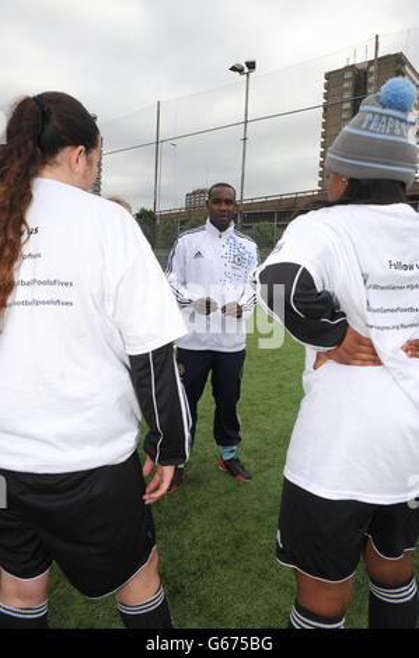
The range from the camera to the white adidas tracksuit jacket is three hundred thirty-nine centimetres.
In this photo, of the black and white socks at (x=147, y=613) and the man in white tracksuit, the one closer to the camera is the black and white socks.
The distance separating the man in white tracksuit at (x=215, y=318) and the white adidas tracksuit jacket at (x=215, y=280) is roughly twenty-two centimetres.
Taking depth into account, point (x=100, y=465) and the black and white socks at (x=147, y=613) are forty-seven centimetres apart.
